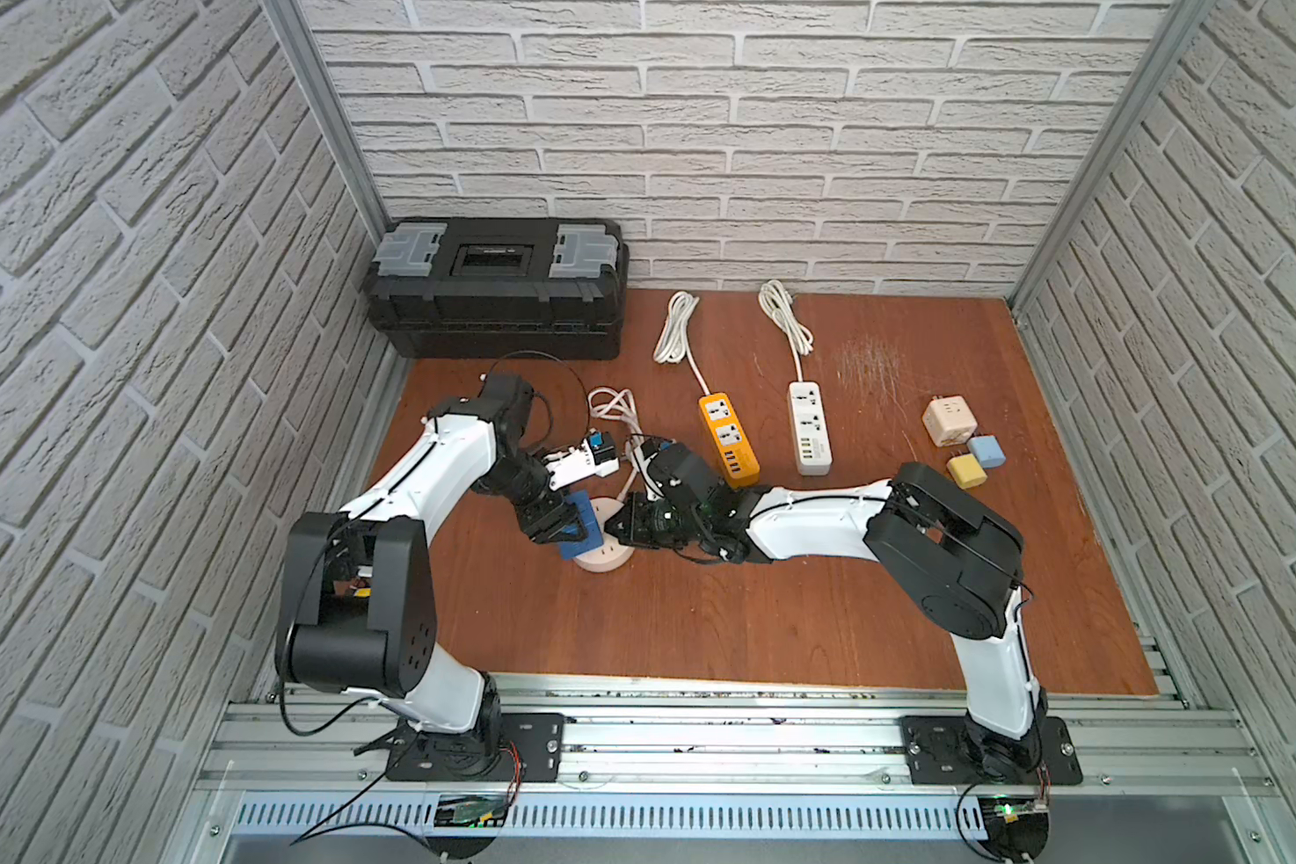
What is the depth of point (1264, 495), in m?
0.741
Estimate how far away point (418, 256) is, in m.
1.038
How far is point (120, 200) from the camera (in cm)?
60.9
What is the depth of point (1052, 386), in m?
1.168
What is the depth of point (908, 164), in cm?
105.7
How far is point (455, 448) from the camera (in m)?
0.584
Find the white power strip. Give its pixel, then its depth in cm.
(815, 456), 98.1 cm
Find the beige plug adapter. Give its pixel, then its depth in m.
(950, 420), 0.997 m
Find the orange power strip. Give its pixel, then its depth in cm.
(737, 453), 98.1 cm
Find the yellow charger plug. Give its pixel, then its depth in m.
(966, 472), 0.976 m
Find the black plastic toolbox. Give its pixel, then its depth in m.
(520, 289), 1.006 m
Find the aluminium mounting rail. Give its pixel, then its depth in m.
(676, 761), 0.761 m
